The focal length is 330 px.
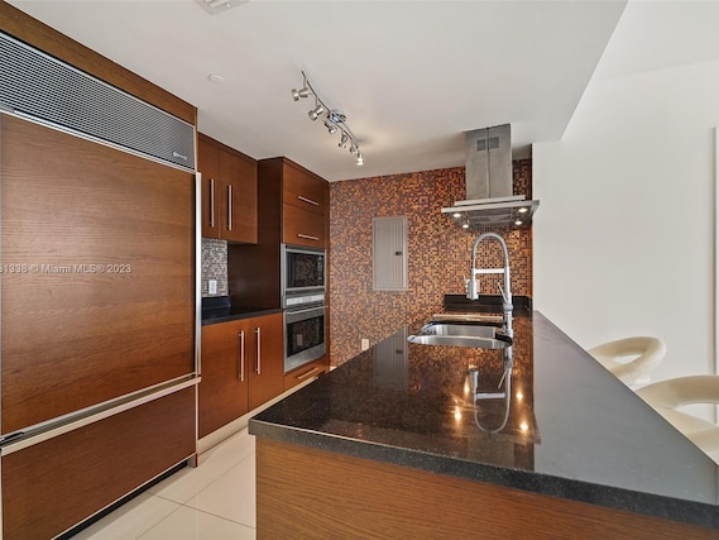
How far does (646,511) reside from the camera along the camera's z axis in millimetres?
424

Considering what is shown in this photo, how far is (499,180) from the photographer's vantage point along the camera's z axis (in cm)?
233

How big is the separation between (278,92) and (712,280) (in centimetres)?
302

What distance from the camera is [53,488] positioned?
139 centimetres

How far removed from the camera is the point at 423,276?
3390mm

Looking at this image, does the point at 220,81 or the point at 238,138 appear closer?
the point at 220,81

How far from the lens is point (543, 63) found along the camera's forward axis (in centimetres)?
155

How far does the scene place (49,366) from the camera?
137cm

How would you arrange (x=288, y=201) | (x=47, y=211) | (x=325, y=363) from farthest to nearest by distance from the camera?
(x=325, y=363)
(x=288, y=201)
(x=47, y=211)

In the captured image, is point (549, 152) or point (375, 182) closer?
point (549, 152)

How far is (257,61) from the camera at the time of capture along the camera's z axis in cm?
159

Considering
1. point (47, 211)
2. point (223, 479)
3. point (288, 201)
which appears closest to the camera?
point (47, 211)

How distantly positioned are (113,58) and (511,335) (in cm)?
231

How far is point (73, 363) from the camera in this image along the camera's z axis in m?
1.44

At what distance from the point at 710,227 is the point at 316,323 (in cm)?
327

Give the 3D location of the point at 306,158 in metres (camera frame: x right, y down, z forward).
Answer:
(-0.48, -1.02, 3.04)

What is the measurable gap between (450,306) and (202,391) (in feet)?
7.12

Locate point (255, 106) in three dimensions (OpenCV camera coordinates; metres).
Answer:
(-0.63, -0.99, 2.04)

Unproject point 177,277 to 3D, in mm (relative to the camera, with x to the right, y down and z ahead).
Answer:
(-1018, 43, 1899)

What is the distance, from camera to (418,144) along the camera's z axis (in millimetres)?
2629

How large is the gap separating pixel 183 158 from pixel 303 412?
1.80 m

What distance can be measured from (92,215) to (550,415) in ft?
6.14

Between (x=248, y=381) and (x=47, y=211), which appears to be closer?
(x=47, y=211)
